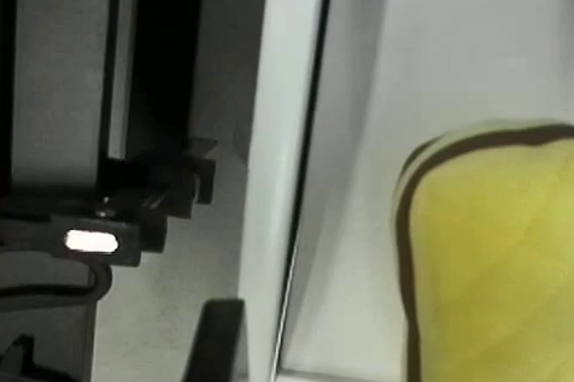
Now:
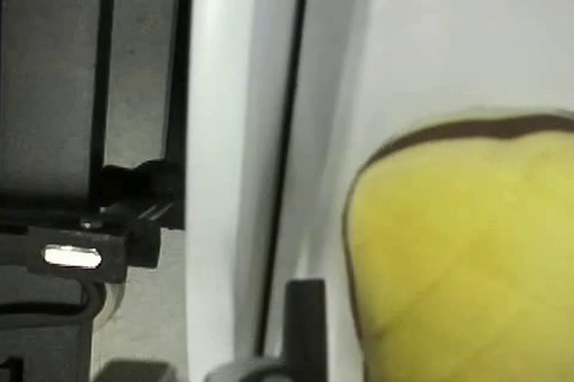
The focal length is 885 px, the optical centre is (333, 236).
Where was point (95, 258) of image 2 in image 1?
[113, 244]
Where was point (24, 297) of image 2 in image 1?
[34, 279]
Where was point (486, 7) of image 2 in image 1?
[475, 35]
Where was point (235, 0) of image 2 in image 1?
[294, 41]
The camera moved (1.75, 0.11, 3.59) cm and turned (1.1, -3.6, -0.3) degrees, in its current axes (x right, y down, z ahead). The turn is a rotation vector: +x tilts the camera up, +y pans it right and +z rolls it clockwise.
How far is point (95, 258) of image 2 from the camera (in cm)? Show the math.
In image 1: (113, 244)
Lens distortion: small
Corrected for the turn = (113, 244) rotated by (-1.1, 3.6, 0.3) degrees = (171, 260)
Disparity in x = 171 - 95 = 76 px
Pixels from centre = 171 - 333 = -162 px
Depth = (focal length * move right - pixels from centre * move ahead) / disparity = (885 * 1.75 - (-162) * 3.59) / 76 = (1548.75 - (-581.58)) / 76 = 2130.33 / 76 = 28.0 cm
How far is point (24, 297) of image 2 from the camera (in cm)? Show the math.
In image 1: (34, 279)
Lens distortion: small
Corrected for the turn = (34, 279) rotated by (-1.1, 3.6, 0.3) degrees = (94, 294)
Disparity in x = 94 - 24 = 70 px
Pixels from centre = 94 - 333 = -239 px
Depth = (focal length * move right - pixels from centre * move ahead) / disparity = (885 * 1.75 - (-239) * 3.59) / 70 = (1548.75 - (-858.01)) / 70 = 2406.76 / 70 = 34.4 cm
